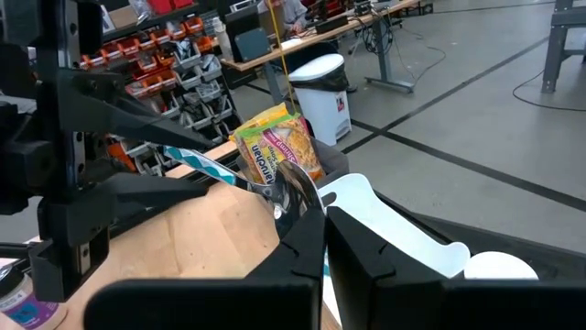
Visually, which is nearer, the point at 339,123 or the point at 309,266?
the point at 309,266

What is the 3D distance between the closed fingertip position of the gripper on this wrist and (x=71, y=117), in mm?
142

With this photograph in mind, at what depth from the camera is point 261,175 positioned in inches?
20.30

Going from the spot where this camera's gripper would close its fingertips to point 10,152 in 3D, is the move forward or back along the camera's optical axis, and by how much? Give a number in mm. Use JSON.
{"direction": "forward", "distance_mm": 39}

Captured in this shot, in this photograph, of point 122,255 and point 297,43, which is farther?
point 297,43

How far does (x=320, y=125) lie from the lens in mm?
2272

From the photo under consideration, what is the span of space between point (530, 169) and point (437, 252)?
5.555 feet

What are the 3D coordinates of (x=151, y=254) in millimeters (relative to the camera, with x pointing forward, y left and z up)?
(524, 255, -156)

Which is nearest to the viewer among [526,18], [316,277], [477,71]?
[316,277]

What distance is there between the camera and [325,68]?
2.088m

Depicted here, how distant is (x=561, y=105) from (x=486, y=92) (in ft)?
1.723

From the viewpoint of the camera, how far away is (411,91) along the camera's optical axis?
2788 mm

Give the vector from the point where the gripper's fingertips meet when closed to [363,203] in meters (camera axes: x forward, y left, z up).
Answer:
(0.310, -0.088, -0.034)

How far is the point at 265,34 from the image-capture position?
2122mm

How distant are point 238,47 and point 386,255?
2246 mm

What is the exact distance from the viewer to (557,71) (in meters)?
2.072

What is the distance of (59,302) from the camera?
0.582 feet

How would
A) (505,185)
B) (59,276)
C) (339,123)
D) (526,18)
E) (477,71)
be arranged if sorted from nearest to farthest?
(59,276)
(505,185)
(339,123)
(477,71)
(526,18)

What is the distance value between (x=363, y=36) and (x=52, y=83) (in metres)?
4.120

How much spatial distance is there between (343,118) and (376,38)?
100.2 centimetres

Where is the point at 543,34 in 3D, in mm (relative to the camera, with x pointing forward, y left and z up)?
(3001, -2545, 1354)

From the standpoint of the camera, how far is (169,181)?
198 millimetres

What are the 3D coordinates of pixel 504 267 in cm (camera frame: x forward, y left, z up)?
(21.4, -15.3, -7.3)

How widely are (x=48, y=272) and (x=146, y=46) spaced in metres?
2.082

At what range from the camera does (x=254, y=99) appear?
11.734 feet

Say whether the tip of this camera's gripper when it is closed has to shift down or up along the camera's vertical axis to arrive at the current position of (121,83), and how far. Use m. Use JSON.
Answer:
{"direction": "up", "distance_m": 0.073}

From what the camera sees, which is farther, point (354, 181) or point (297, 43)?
point (297, 43)
